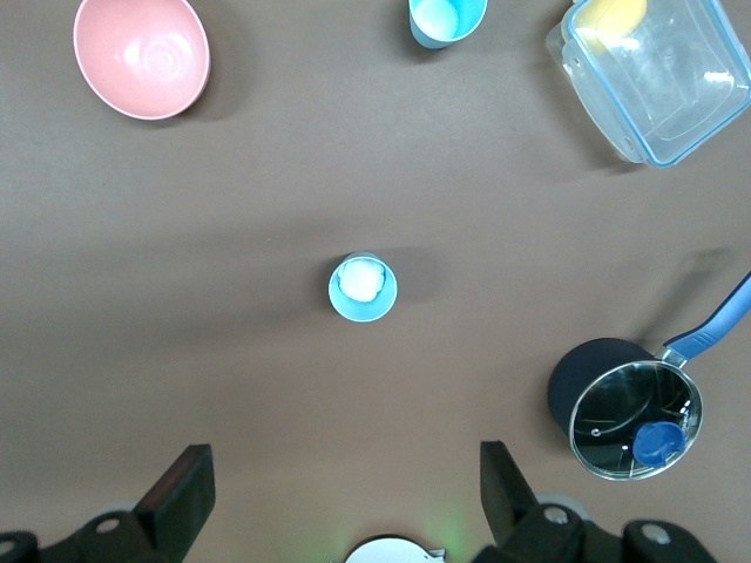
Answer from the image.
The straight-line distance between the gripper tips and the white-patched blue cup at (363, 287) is 16.3 inches.
